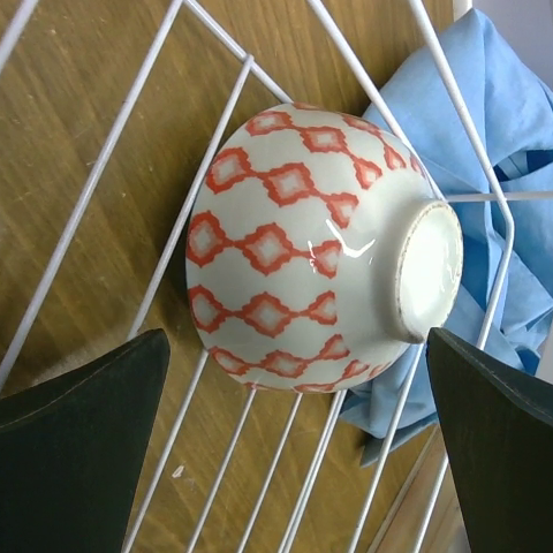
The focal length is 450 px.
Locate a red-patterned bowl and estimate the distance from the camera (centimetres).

[298, 242], 13 centimeters

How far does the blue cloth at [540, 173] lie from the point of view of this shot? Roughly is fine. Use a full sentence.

The depth of the blue cloth at [540, 173] is 25 centimeters.

